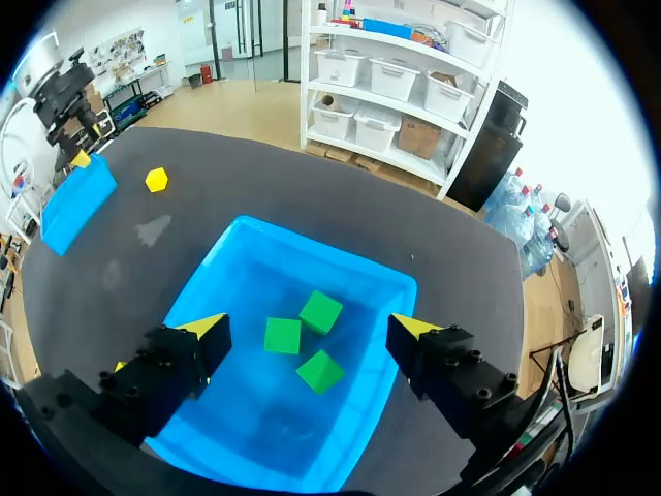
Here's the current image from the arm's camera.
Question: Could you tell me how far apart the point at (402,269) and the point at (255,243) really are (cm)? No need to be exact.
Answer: approximately 17 centimetres

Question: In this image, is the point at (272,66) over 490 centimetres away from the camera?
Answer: no

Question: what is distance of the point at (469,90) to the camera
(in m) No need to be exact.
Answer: approximately 0.99 metres

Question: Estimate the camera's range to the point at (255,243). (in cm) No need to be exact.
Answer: approximately 21 centimetres

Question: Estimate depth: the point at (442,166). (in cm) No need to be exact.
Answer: approximately 133 centimetres

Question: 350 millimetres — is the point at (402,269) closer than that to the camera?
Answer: yes

